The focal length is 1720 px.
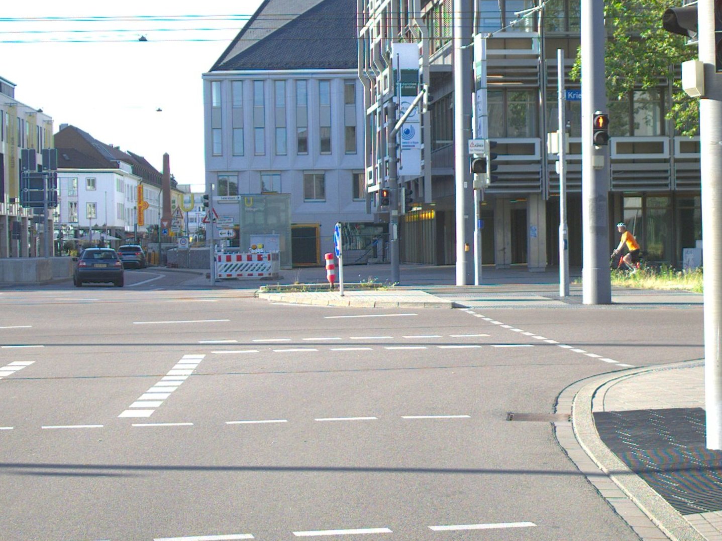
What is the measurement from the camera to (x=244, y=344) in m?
22.1

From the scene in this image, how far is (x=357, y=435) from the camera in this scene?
12.4 m

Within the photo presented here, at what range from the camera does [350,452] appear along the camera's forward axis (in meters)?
11.5

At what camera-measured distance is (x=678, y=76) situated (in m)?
66.2

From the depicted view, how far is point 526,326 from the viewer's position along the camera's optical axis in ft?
81.0

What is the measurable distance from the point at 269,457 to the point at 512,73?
56.1 m

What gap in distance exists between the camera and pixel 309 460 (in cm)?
1117

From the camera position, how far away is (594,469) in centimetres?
1094

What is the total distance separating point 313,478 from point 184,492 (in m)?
0.85

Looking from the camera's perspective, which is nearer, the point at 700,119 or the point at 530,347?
the point at 530,347

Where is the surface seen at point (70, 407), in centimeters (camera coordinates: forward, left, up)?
(1446, 244, -114)

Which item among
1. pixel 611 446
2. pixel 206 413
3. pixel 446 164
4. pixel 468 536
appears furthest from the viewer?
pixel 446 164

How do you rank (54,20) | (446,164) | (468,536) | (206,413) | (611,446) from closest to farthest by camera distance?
(468,536) → (611,446) → (206,413) → (54,20) → (446,164)

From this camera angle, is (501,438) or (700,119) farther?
(700,119)

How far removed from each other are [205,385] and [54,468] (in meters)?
5.61

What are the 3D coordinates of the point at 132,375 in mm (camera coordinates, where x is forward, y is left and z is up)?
(17777, 2350, -1074)

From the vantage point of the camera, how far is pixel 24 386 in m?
16.7

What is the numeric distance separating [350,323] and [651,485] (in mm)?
15553

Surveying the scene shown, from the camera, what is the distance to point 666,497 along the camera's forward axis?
9663 mm

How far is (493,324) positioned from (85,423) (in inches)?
491

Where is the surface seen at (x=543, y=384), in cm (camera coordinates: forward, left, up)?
(1647, -175, -108)

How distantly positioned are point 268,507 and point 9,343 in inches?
540

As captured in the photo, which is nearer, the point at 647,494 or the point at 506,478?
the point at 647,494
